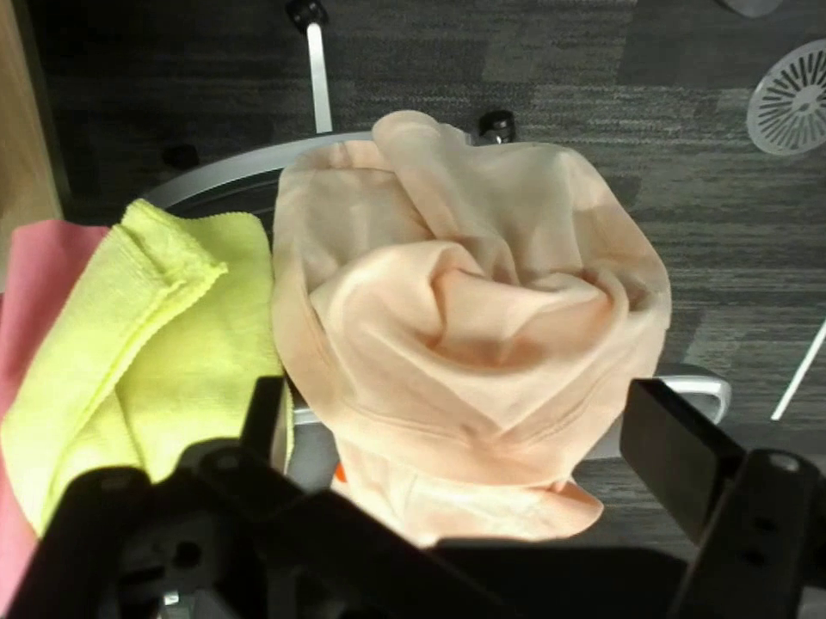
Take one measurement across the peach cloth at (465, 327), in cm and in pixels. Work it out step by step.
Real size ≈ 16.2 cm
Edge pixels: (273, 326), (665, 330)
Size in pixels = sqrt((665 - 273)^2 + (330 - 326)^2) = 392 px
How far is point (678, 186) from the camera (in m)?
1.354
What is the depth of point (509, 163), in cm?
32.9
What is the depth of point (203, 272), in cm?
25.4
